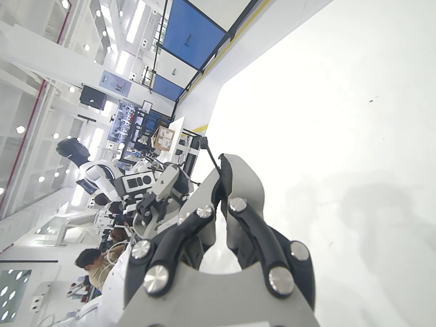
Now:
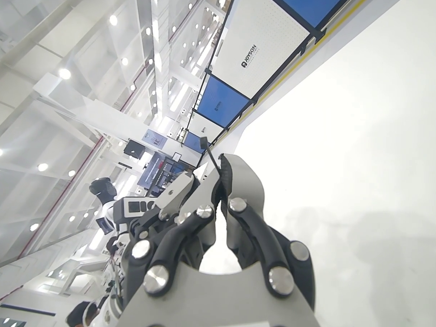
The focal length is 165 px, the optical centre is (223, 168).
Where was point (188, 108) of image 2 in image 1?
[150, 38]
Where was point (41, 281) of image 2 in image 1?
[31, 238]
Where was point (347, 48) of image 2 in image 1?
[322, 18]
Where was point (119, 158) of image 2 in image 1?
[75, 108]
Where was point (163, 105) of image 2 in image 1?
[116, 33]
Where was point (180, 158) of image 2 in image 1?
[151, 108]
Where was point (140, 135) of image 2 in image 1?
[96, 79]
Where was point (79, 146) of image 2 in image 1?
[16, 94]
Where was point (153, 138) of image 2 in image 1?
[113, 82]
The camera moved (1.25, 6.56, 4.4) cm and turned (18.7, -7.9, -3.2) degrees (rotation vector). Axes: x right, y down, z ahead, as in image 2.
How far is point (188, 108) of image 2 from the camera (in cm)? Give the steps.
In image 1: (150, 38)
Lens distortion: small
Corrected for the turn = (150, 38) rotated by (-18.7, 7.9, 3.2) degrees = (190, 110)
Disparity in x = 190 - 188 = 2 px, too small to triangulate
Depth: about 587.0 cm
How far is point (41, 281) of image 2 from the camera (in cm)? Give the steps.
In image 1: (31, 238)
Lens distortion: too large to triangulate
Depth: about 432.1 cm
